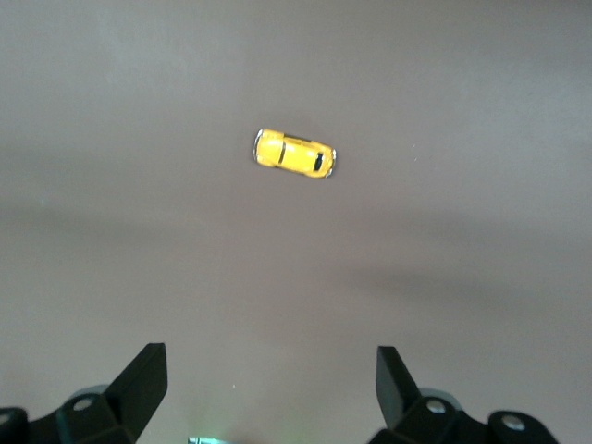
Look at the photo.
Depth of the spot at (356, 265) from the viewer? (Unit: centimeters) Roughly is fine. 55 centimeters
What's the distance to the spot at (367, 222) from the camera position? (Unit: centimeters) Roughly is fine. 53 centimeters
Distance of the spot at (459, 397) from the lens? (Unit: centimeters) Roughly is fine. 61 centimeters
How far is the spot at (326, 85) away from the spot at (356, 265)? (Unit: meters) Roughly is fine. 0.26 meters
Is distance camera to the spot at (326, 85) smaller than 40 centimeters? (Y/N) N
